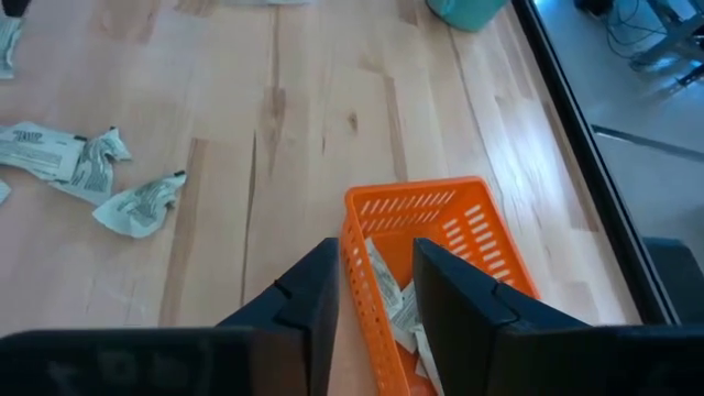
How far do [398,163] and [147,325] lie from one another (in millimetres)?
218

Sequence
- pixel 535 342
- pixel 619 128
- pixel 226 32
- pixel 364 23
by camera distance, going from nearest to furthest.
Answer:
pixel 535 342
pixel 226 32
pixel 364 23
pixel 619 128

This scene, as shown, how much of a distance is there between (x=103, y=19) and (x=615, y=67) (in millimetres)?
3296

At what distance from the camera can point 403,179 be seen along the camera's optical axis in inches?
12.11

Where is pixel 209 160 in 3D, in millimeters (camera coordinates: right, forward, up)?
(-99, 254, 25)

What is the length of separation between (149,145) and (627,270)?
434mm

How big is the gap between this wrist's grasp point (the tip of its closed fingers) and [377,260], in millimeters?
149

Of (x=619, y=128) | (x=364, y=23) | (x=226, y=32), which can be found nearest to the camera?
(x=226, y=32)

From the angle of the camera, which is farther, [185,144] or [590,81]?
[590,81]

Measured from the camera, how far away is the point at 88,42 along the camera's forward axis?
0.863 feet

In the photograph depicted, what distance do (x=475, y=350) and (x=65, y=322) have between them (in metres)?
0.210

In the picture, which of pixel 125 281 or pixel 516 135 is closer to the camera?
pixel 125 281

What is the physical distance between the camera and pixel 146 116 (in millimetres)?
253

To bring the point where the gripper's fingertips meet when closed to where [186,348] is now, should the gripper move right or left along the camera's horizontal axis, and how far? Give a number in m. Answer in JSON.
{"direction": "left", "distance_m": 0.027}

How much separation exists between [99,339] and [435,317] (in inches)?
2.91

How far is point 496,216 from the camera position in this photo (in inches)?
9.80

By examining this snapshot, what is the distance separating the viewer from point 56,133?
217 mm

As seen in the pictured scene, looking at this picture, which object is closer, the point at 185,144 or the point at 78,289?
the point at 78,289

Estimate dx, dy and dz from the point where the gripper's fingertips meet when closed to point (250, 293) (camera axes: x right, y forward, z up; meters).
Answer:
(-0.072, 0.114, -0.042)

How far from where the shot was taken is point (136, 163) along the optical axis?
0.771 feet

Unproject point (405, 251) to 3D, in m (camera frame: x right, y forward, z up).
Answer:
(0.042, 0.272, -0.042)

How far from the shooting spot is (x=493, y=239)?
9.90 inches

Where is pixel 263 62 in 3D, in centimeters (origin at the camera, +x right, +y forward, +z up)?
(-7.5, 31.4, 11.7)

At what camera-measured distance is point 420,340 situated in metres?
0.232

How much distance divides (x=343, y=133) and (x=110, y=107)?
0.172 m

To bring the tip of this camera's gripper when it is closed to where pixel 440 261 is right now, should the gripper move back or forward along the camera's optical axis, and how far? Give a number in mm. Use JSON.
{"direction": "back", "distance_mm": 19}

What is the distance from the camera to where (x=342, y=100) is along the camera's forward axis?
32.6cm
